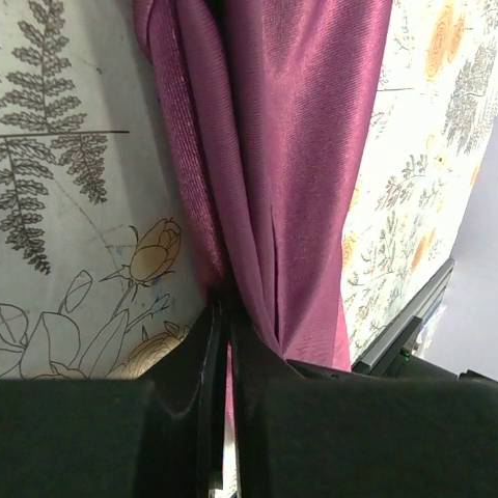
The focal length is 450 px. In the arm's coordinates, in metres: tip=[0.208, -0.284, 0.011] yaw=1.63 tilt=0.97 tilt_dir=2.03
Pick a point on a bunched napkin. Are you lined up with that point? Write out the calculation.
Bunched napkin: pixel (298, 156)
Spot straight below the gripper: (213, 304)
Offset right in the image ≈ 0.029 m
Offset up in the image ≈ 0.046 m
Image right, in the arm's axes = (cos(yaw), sin(yaw)) = (cos(1.63), sin(1.63)) = (-0.059, 0.998)
Image up, in the arm's axes = (-sin(yaw), cos(yaw)) = (-0.998, -0.059)
Move = offset right × image right + offset up × image up = 0.029 × (-0.059, 0.998) + 0.046 × (-0.998, -0.059) = (-0.048, 0.026) m
Target = tip + move = (0.208, -0.284) + (-0.048, 0.026) = (0.160, -0.258) m
Length of the move = √((-0.048)² + 0.026²) = 0.055 m
Lined up (within 0.02 m)? 0.055 ≥ 0.02, so no
